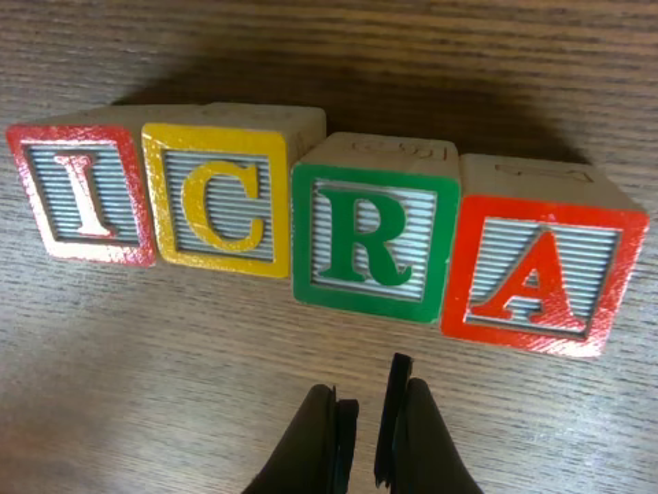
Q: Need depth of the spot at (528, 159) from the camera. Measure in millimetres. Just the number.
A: 98
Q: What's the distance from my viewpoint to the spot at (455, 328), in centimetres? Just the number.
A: 8.8
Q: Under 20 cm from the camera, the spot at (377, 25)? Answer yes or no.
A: Yes.
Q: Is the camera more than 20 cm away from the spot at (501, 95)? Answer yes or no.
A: No.
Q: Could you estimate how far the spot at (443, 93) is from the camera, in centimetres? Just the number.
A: 9.8
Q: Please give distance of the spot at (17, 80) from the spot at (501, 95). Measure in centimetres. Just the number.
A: 12.6
